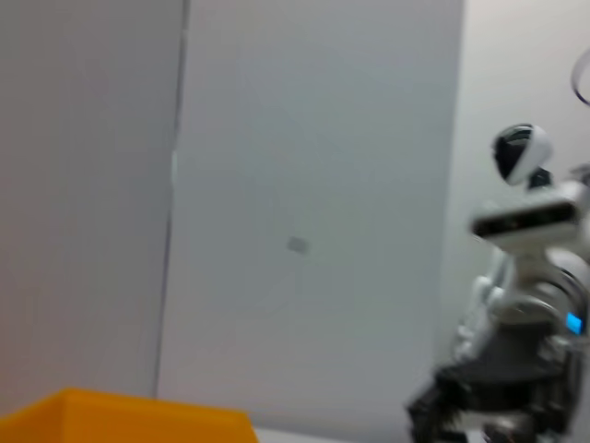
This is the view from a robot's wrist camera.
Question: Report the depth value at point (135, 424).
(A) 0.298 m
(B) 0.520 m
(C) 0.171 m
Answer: B

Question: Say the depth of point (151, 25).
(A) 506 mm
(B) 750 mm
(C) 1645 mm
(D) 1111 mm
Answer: B

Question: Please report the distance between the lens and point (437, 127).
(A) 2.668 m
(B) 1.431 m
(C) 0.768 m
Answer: C

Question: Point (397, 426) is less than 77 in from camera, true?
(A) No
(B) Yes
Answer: B

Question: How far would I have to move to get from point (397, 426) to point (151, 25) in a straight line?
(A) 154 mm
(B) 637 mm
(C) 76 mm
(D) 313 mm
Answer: B

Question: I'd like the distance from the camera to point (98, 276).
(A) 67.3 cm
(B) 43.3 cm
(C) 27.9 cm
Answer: A

